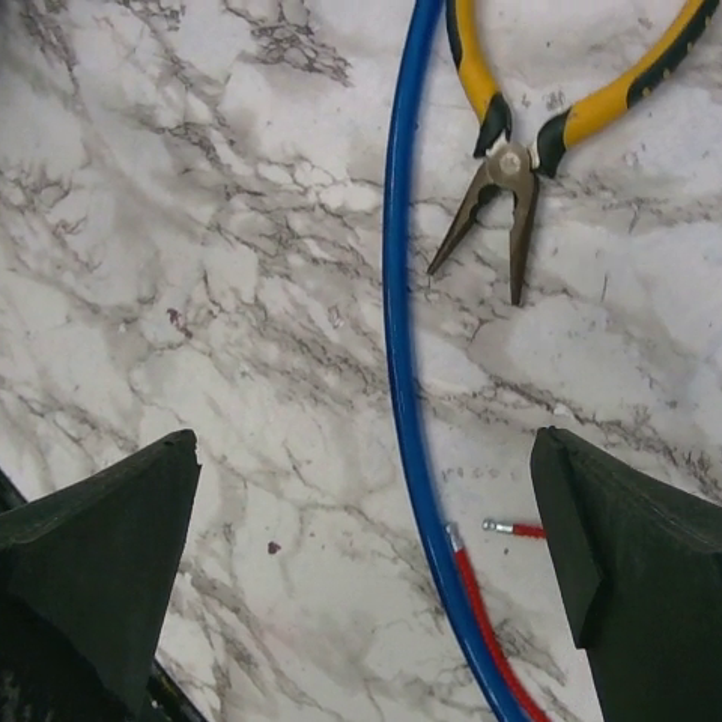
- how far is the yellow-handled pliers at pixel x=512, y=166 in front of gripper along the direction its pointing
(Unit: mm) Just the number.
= 145
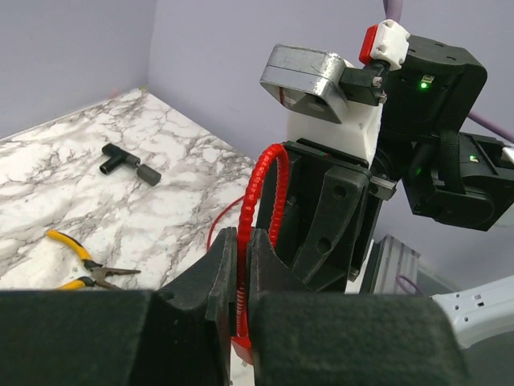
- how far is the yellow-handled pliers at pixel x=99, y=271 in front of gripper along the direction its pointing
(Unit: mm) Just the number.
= 131
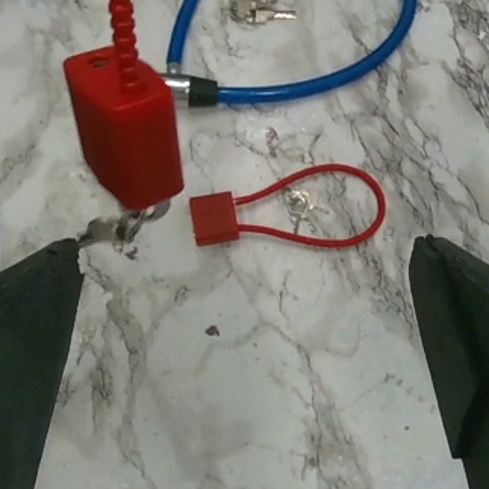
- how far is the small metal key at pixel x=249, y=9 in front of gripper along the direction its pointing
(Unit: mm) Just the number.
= 341
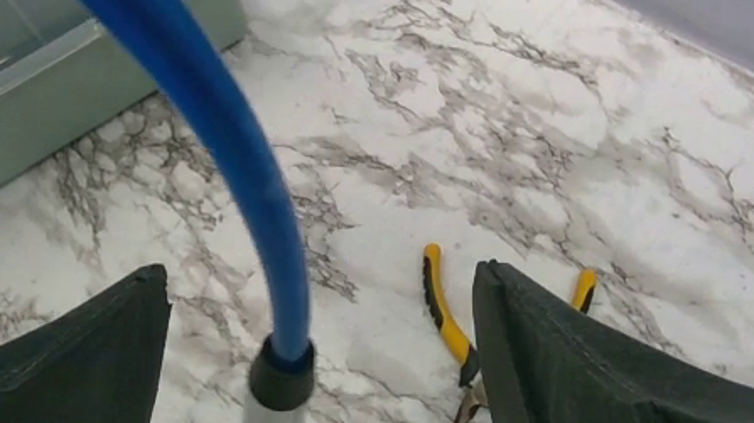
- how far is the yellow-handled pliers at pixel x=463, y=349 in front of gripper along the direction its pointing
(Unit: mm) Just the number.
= 113
